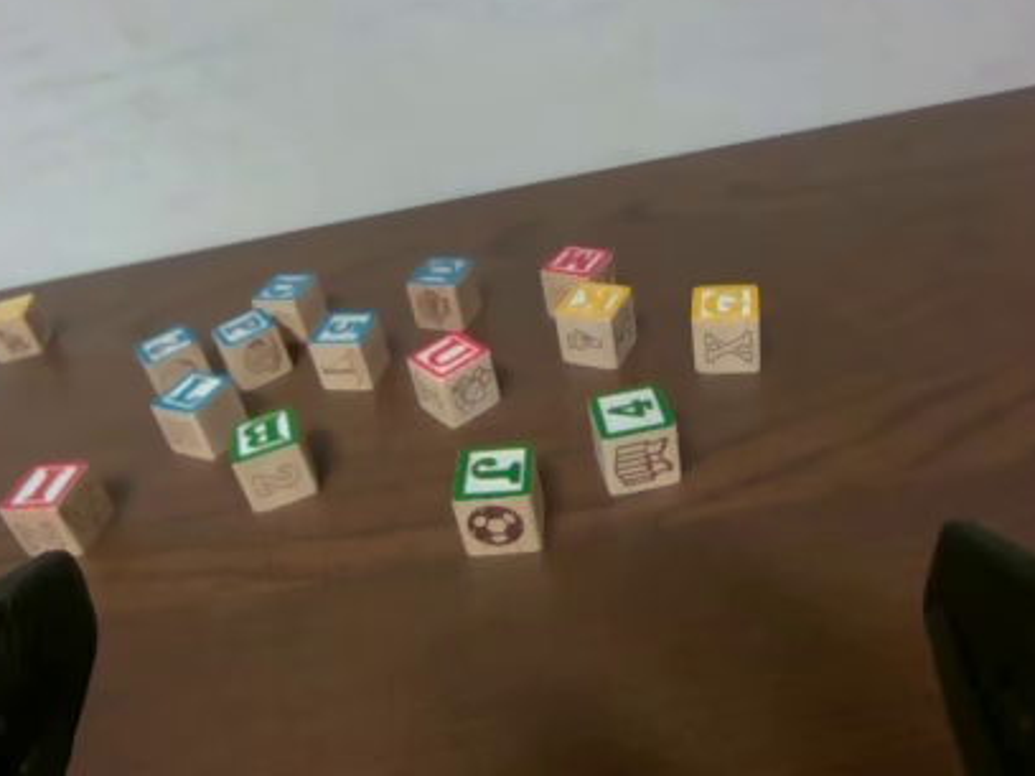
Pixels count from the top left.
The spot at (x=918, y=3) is 74 mm above the table.
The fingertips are 167 mm off the table.
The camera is 245 mm above the table.
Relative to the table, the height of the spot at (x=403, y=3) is 144 mm.
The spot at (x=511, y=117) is 52 mm above the table.
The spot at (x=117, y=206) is 46 mm above the table.
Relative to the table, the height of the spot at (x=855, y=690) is 0 mm.
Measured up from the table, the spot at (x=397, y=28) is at 129 mm.
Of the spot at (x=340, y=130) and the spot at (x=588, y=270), the spot at (x=340, y=130) is higher.
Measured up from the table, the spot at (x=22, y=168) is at 89 mm.
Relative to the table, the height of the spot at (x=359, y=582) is 0 mm.
